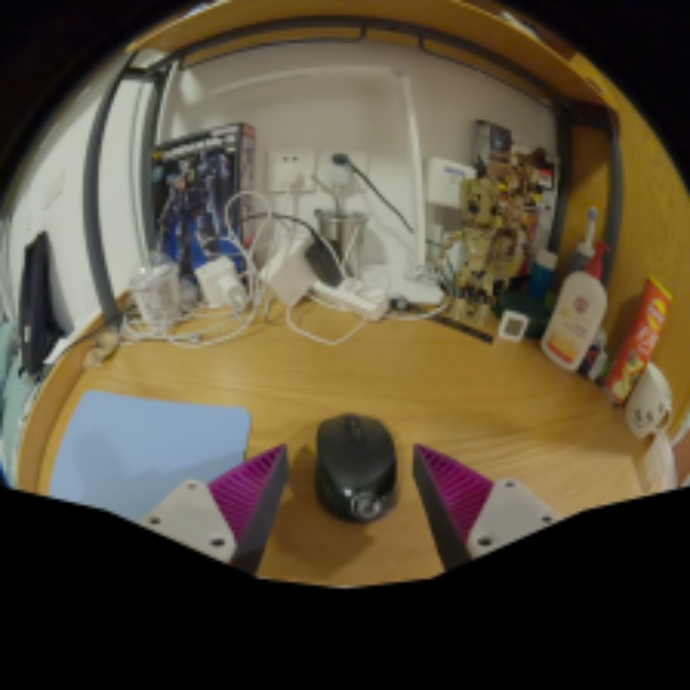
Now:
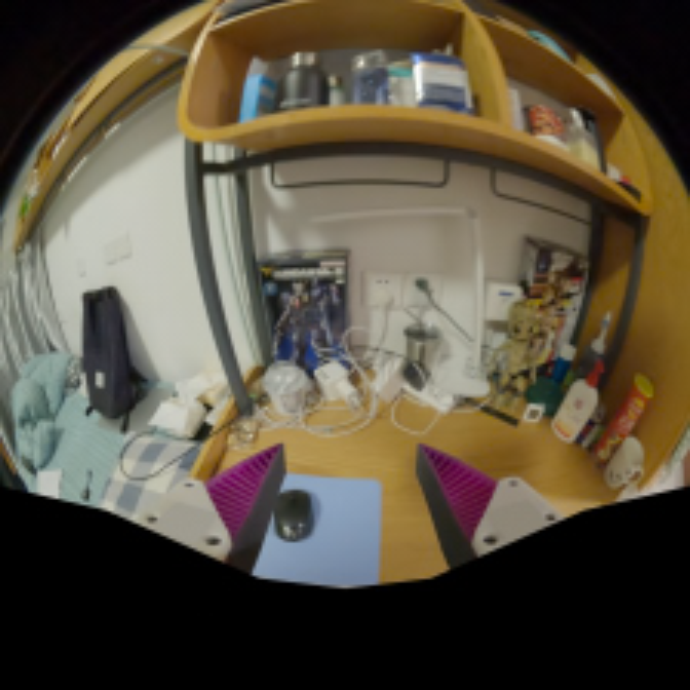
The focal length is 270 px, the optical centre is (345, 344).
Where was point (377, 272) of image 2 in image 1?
[284, 149]
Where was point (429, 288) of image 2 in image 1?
[350, 163]
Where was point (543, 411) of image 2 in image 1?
[527, 324]
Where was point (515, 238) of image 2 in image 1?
[463, 122]
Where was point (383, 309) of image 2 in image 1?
[291, 193]
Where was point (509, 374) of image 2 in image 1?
[471, 271]
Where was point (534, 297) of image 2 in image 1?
[493, 177]
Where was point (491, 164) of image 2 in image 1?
[417, 32]
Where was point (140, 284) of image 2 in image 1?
[62, 219]
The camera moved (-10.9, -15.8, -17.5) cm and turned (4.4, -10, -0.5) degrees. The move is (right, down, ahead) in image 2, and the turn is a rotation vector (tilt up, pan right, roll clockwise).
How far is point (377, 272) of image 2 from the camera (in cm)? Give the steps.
In image 1: (284, 149)
Lens distortion: too large to triangulate
Depth ≈ 59.6 cm
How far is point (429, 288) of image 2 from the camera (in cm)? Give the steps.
In image 1: (350, 163)
Lens distortion: too large to triangulate
Depth ≈ 59.9 cm
